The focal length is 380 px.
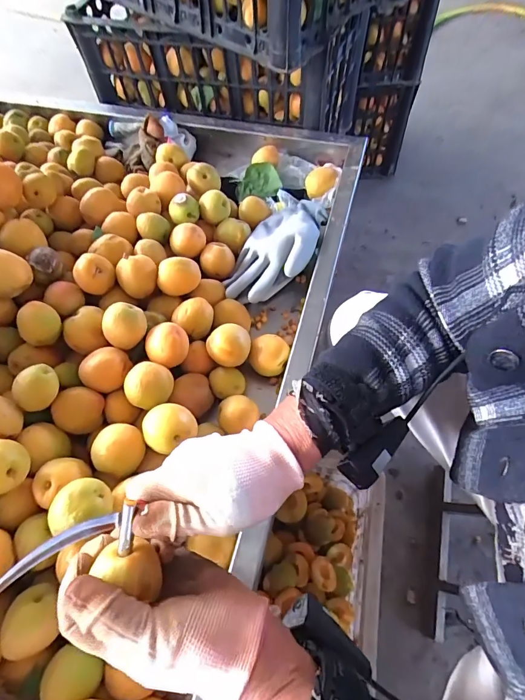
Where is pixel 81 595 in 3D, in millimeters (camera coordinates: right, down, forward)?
(-108, 146, 228)

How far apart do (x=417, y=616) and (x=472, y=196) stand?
1238 millimetres

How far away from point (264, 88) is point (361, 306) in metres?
0.47

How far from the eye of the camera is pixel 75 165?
629 mm

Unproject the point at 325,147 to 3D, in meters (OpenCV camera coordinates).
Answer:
(0.112, -0.364, 0.689)

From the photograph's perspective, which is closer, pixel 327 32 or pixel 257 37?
pixel 257 37

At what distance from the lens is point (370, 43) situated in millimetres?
1039

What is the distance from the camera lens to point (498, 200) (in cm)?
130.5

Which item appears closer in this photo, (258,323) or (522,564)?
(522,564)

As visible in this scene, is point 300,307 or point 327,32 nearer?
point 300,307

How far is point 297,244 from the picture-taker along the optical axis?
52.0 centimetres

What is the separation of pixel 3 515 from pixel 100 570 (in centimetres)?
16.8

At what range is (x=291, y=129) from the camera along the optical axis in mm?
689

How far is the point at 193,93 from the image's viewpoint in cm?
72.5

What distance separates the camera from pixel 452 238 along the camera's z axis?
1.23 meters

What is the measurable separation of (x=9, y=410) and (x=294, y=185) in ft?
1.75

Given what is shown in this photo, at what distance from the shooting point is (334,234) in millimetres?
549

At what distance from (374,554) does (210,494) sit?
35.3 cm

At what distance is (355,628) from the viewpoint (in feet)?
1.70

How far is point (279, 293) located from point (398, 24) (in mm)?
976

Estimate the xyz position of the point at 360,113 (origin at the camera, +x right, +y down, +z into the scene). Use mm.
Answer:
(304, -731, 1185)

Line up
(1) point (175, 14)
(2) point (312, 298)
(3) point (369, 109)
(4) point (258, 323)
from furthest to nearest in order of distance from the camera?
(3) point (369, 109)
(1) point (175, 14)
(4) point (258, 323)
(2) point (312, 298)

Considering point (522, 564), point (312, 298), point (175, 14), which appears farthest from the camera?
point (175, 14)
